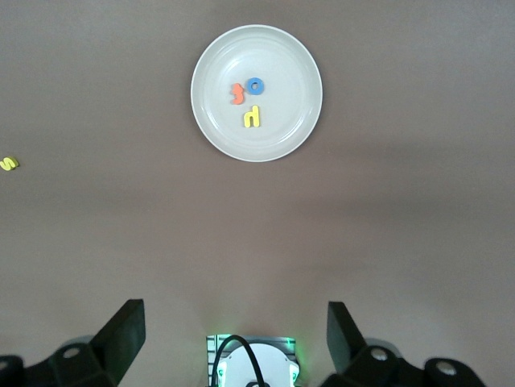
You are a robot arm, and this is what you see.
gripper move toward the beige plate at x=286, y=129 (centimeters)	right 5.8, up 12.4, forward 35.2
